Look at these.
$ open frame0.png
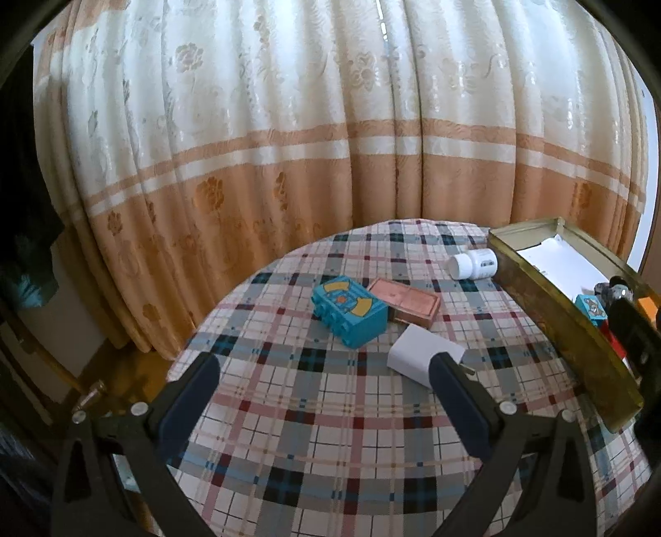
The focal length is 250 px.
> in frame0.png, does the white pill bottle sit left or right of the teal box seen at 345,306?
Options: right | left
right
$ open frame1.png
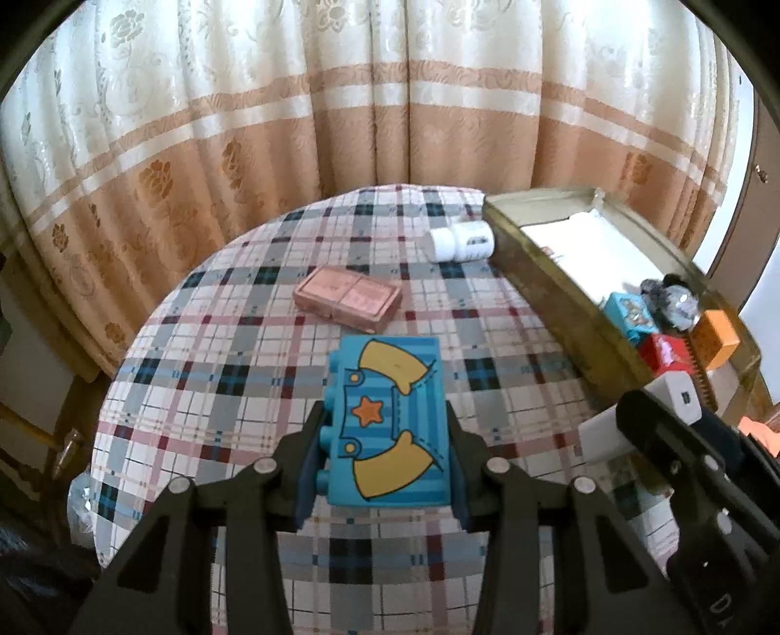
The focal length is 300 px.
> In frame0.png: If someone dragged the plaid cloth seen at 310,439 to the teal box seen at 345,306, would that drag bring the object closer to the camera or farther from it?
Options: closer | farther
farther
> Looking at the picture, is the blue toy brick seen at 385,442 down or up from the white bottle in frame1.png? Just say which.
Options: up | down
down
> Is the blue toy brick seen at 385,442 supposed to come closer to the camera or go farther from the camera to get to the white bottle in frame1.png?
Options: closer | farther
farther
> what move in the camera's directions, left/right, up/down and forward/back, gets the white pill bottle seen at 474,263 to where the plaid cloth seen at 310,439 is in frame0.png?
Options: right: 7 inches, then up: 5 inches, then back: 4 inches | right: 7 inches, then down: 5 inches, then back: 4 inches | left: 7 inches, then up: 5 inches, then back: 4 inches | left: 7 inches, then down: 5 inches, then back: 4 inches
left: 7 inches, then down: 5 inches, then back: 4 inches
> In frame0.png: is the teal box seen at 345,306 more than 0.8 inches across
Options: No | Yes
Yes
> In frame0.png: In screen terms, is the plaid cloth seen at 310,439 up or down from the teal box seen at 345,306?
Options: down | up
down
